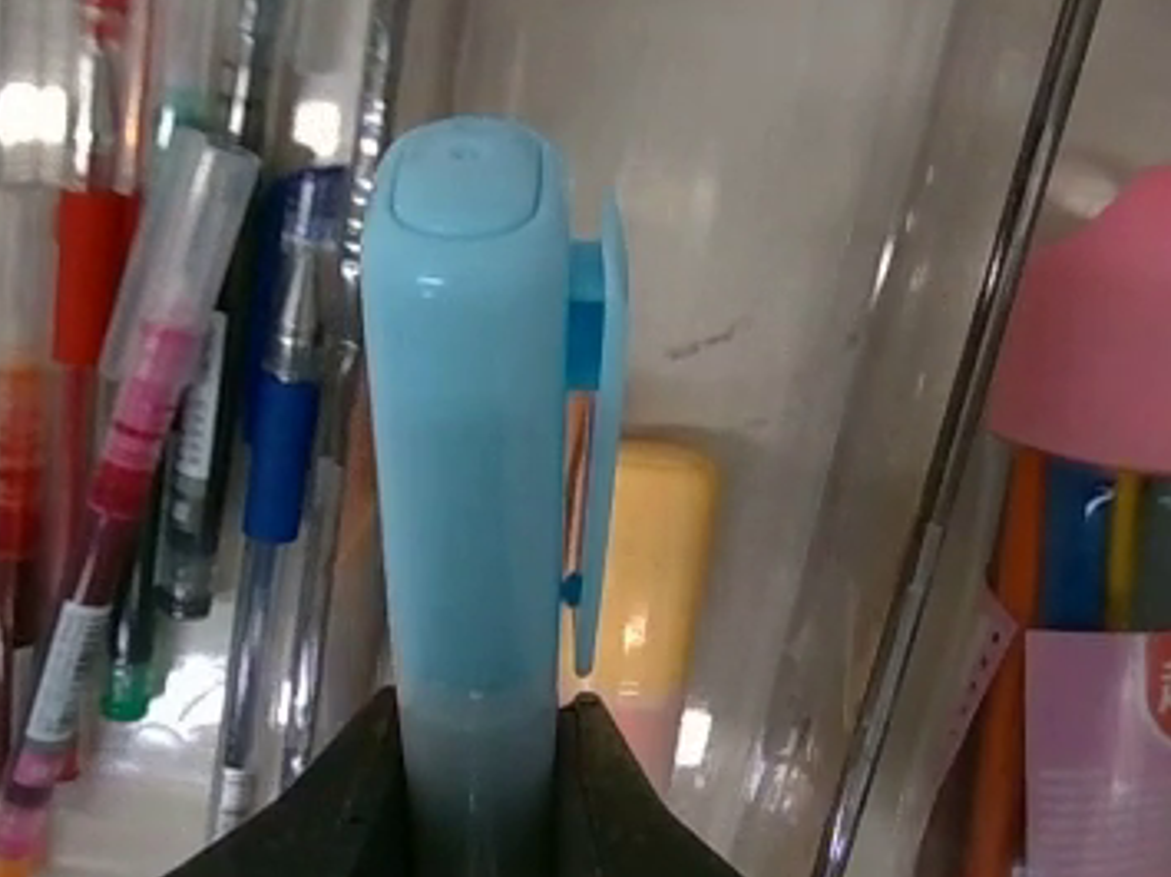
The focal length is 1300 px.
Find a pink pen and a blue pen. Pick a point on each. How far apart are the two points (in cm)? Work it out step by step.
Pink pen: at (203, 183), depth ≈ 20.5 cm
Blue pen: at (1080, 494), depth ≈ 18.9 cm
Difference in the image plane ≈ 14.1 cm
Depth difference = 20.5 - 18.9 = 1.6 cm
Total distance = √(difference in the image plane² + depth difference²) = √(14.1² + 1.6²) = 14.2 cm
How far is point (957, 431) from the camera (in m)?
0.210
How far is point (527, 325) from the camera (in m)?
0.086
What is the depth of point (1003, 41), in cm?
20.1
